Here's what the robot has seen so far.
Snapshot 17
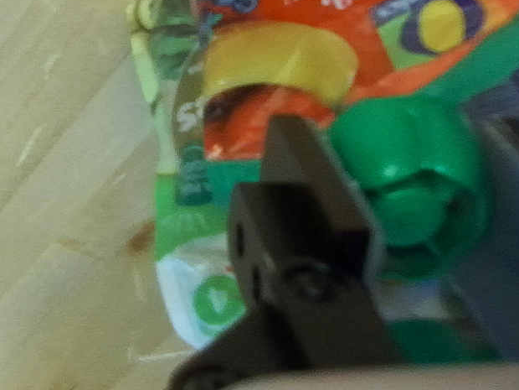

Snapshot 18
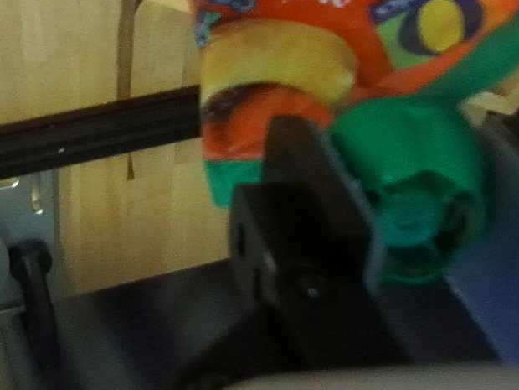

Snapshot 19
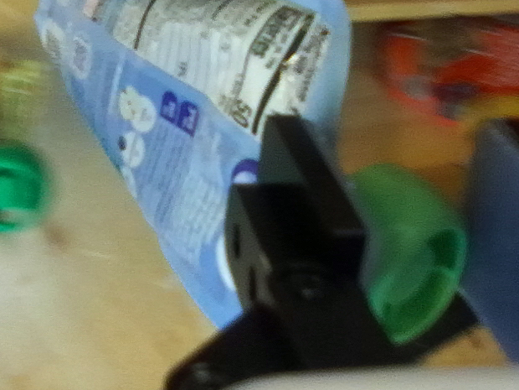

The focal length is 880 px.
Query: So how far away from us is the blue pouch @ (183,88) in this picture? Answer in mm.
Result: 201
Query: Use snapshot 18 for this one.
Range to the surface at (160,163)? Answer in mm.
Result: 503
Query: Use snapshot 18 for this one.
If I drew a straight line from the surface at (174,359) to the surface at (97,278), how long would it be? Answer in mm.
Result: 278
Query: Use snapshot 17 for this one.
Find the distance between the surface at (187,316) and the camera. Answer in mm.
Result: 204
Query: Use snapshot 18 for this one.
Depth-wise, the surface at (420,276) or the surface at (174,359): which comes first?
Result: surface at (420,276)
